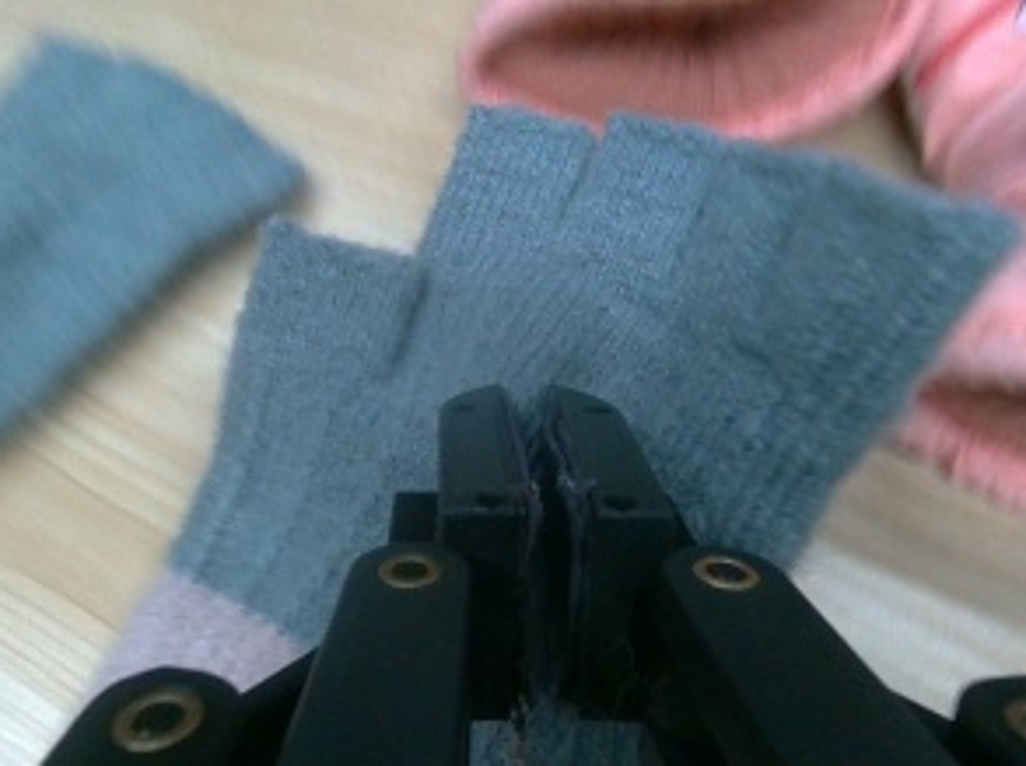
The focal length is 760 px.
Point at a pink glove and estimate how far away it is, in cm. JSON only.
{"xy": [754, 68], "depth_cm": 16.9}
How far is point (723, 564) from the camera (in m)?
0.073
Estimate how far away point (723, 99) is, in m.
0.172
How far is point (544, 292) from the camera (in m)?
0.104
